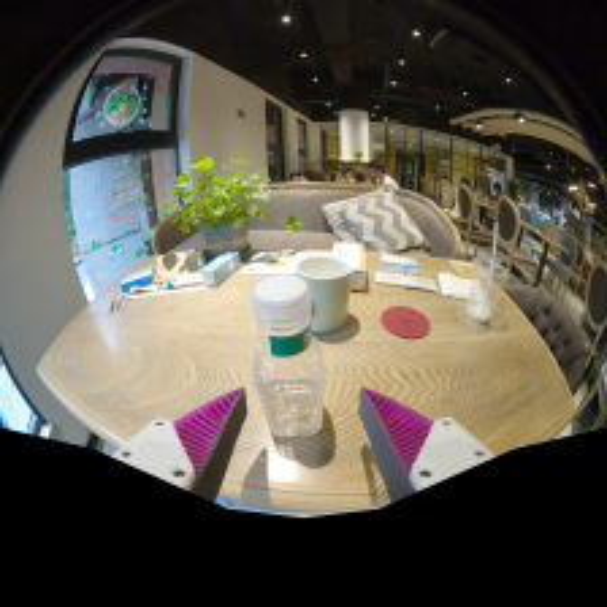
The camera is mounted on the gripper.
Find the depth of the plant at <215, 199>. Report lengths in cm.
The camera is 50.8cm from the plant at <215, 199>.
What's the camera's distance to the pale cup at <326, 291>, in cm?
It's about 32.0cm away.
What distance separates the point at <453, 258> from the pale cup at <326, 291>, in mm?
Best guess: 994mm.
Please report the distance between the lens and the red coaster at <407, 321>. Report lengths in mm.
I'd say 381mm.
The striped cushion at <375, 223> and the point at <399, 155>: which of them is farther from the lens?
Probably the point at <399, 155>.
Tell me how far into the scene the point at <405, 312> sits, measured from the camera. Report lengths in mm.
It's roughly 401mm from the lens.
